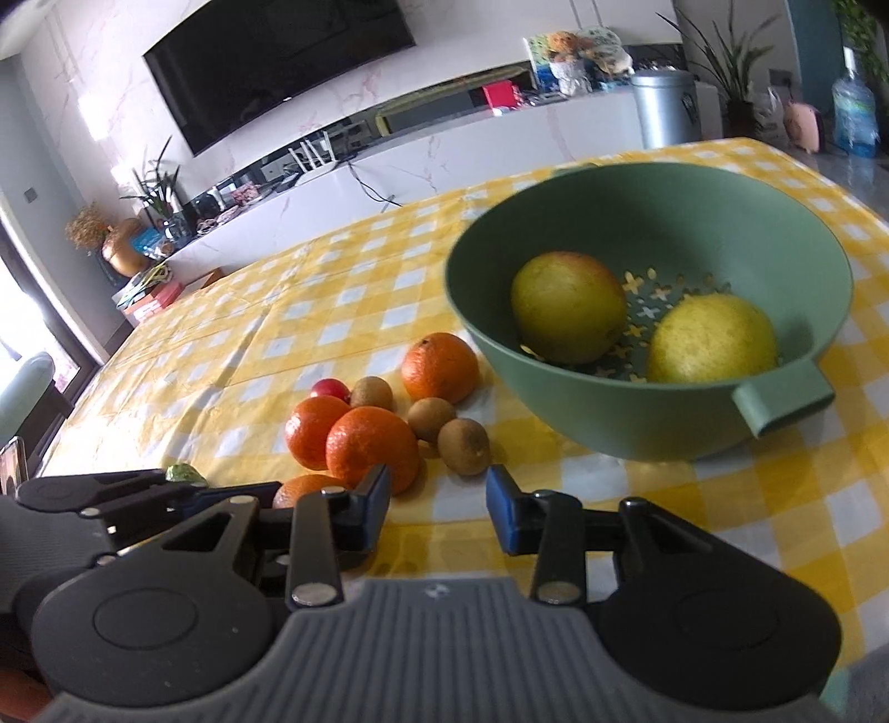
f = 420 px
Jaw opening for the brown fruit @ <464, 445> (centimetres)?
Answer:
2.5 cm.
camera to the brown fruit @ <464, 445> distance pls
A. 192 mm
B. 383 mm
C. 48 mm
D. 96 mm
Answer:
A
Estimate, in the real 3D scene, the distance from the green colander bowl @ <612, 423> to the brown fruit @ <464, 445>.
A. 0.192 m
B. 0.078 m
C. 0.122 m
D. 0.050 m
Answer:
B
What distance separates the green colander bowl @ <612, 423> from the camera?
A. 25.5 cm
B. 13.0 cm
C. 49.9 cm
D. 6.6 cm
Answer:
B
